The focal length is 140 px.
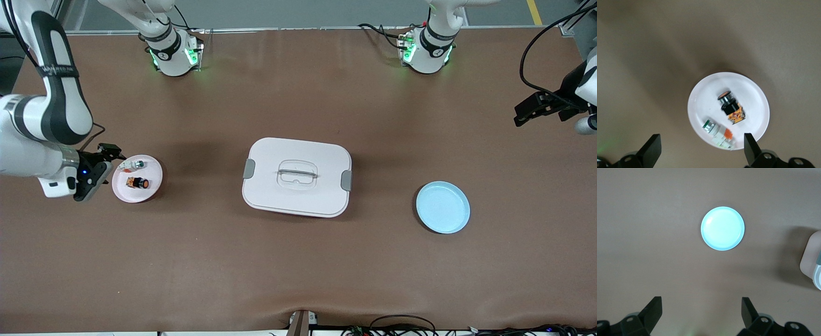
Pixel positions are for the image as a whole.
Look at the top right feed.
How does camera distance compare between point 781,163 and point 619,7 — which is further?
point 619,7

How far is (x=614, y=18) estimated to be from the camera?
372 millimetres

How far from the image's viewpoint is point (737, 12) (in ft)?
0.946

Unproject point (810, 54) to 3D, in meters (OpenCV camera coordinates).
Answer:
(0.196, -0.056, 0.267)

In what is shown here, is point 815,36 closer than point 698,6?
Yes

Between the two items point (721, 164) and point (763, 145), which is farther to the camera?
point (721, 164)

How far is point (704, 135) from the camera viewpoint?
13.58 inches

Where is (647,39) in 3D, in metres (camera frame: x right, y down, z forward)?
(-0.156, -0.112, 0.357)

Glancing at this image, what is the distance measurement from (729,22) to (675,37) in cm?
12.8

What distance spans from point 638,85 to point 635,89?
0.017 meters

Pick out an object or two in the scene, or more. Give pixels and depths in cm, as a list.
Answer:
- orange switch (730, 106): 29.7 cm

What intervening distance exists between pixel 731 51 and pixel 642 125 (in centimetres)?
33.0

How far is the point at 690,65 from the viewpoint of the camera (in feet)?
1.110

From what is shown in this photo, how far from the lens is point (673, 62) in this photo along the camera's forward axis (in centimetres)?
34.9

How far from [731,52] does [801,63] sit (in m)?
0.140

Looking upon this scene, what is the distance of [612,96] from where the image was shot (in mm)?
425

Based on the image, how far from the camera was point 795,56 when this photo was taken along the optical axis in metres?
0.274

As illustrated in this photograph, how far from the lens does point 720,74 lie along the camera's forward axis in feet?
1.008
